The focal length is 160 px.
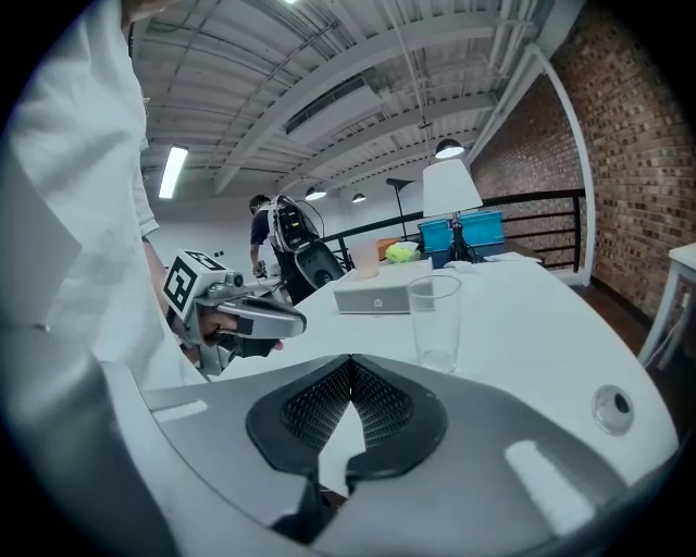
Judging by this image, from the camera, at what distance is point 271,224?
1.120m

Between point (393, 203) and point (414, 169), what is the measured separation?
4.508 ft

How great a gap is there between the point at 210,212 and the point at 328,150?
308.8cm

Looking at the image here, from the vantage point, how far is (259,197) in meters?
1.302

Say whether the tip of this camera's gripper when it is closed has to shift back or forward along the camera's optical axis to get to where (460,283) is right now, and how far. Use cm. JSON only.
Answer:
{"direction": "forward", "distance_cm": 4.4}

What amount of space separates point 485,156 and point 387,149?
2791mm

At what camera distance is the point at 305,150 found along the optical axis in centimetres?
321.7

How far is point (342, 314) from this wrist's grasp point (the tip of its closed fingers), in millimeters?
337

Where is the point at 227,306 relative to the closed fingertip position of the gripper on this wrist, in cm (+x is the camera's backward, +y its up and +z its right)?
(-5.8, 1.5, -13.5)

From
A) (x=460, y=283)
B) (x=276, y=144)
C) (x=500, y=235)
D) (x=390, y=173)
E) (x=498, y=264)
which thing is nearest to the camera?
(x=460, y=283)

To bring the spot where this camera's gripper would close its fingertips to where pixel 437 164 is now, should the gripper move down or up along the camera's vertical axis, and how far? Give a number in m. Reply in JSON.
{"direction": "up", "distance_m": 0.415}

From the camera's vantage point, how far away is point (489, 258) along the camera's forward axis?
0.503 metres

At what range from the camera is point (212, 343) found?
15.5cm

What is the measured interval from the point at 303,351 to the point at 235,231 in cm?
422.2

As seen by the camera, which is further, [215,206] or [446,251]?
[215,206]

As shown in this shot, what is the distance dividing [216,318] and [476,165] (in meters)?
6.596

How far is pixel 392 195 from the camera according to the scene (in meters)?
5.149

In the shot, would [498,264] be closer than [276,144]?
Yes

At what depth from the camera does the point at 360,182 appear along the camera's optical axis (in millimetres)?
5416

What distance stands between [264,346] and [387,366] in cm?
19.7

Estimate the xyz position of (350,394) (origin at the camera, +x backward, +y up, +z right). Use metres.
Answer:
(-0.097, -0.082, 0.001)

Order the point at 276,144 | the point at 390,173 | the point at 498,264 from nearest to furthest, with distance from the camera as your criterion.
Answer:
the point at 498,264
the point at 276,144
the point at 390,173

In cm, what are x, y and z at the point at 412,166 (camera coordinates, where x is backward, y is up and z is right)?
(-464.7, 350.3, 206.0)

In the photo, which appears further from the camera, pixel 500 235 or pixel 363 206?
pixel 363 206

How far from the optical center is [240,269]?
3.498 m

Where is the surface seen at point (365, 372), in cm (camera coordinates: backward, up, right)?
(-8.5, -5.6, 0.9)

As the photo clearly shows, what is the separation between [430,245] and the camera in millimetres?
802
